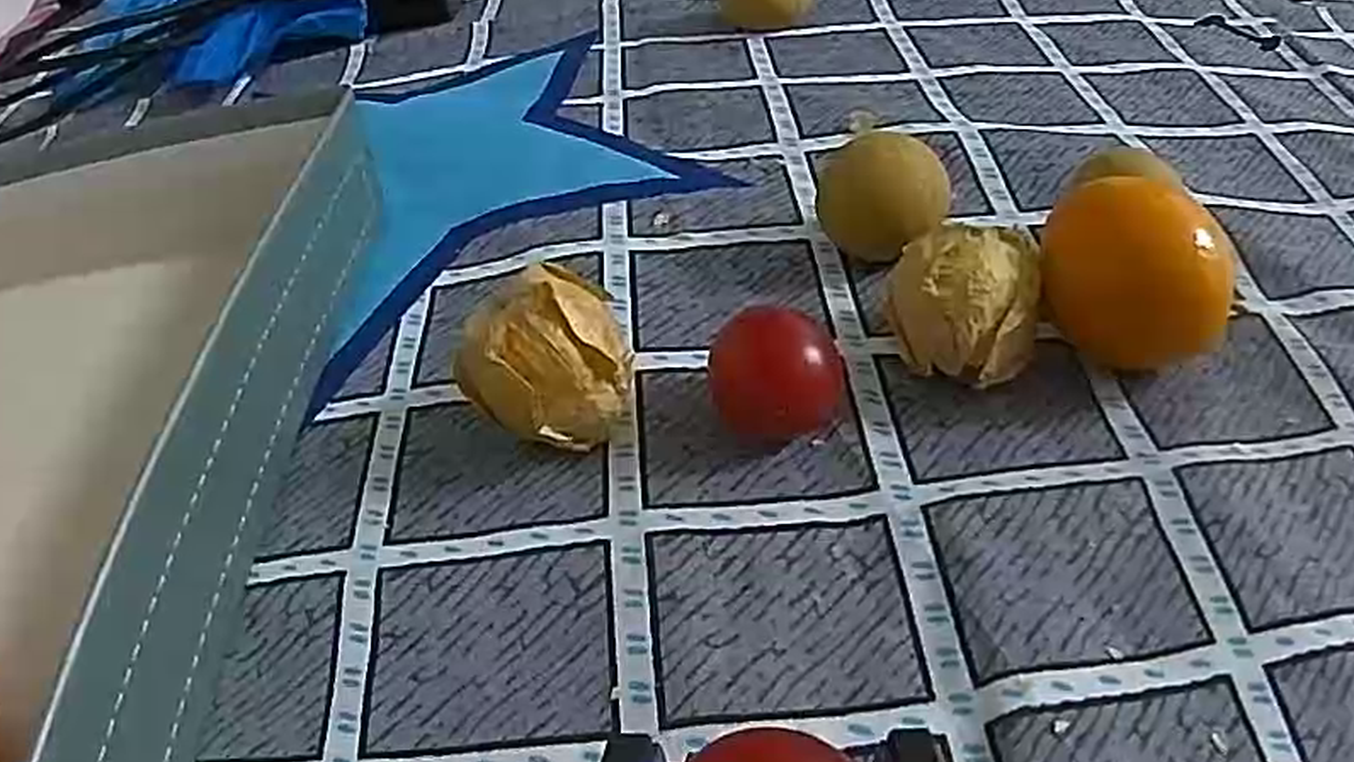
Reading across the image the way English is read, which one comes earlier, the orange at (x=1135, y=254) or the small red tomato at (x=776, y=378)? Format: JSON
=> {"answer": "the small red tomato"}
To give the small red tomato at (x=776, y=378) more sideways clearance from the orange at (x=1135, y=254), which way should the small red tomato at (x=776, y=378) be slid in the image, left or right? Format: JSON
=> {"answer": "left"}
